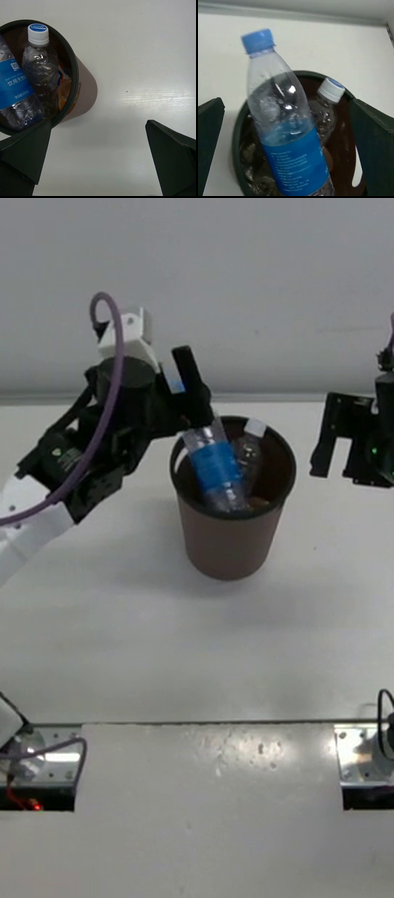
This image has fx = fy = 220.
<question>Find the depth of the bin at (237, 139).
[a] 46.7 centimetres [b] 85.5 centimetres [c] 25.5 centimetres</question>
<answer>c</answer>
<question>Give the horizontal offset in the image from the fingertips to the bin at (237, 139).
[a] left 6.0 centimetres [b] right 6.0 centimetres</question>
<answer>a</answer>
